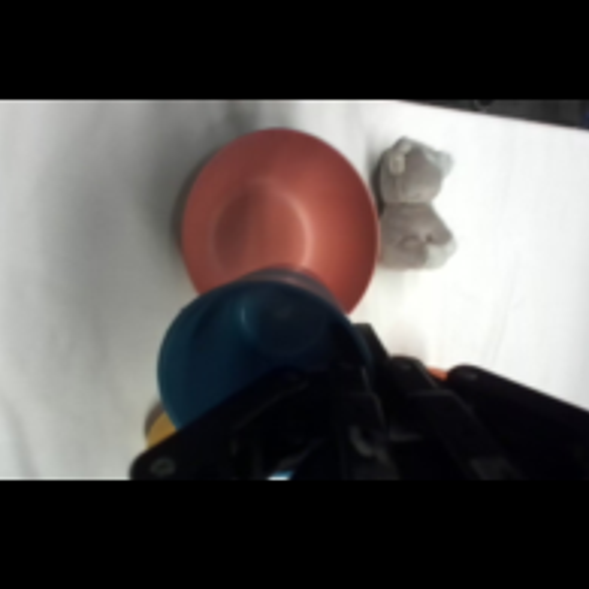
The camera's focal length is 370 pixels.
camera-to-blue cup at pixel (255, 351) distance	198 mm
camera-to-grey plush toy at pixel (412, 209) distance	365 mm
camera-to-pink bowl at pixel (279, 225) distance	354 mm
